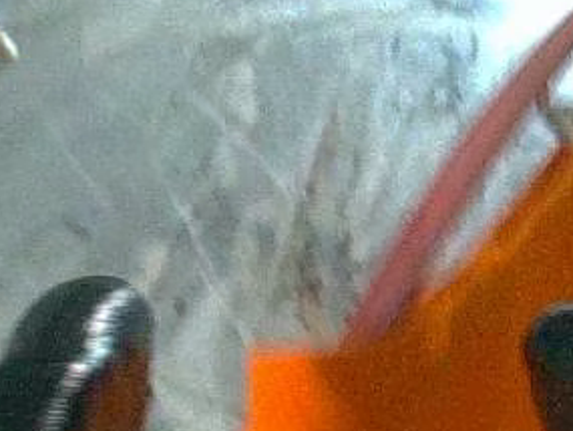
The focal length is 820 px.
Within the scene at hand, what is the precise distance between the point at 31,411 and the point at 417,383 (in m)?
0.10

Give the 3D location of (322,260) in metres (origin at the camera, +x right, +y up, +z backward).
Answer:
(0.051, -0.066, -1.148)

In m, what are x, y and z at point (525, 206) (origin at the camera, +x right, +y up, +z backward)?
(0.052, 0.002, -0.177)

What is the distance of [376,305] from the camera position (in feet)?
0.51

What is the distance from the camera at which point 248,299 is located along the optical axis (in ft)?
3.65

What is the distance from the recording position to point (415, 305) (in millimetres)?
157

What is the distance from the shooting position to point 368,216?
1.20m

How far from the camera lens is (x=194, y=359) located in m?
1.05

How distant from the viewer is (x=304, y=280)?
3.688ft

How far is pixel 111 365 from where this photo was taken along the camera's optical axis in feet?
0.27

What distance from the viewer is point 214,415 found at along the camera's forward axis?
3.235 feet

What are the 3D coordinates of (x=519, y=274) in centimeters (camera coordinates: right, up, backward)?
(5.0, -1.3, -17.3)

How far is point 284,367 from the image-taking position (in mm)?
149
